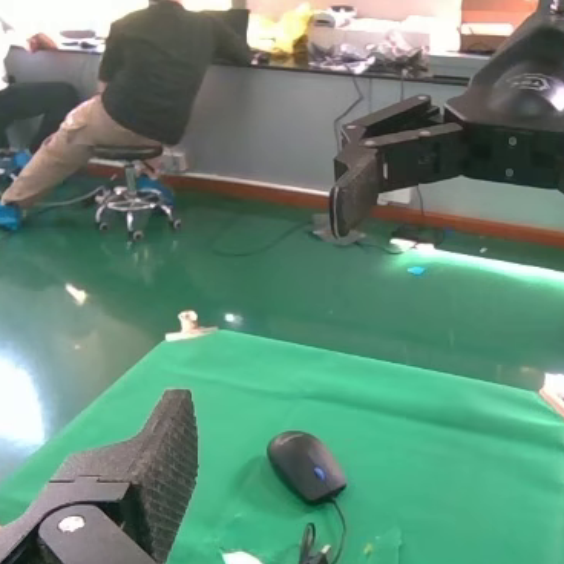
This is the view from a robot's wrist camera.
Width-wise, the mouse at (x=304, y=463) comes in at 0.058 meters.
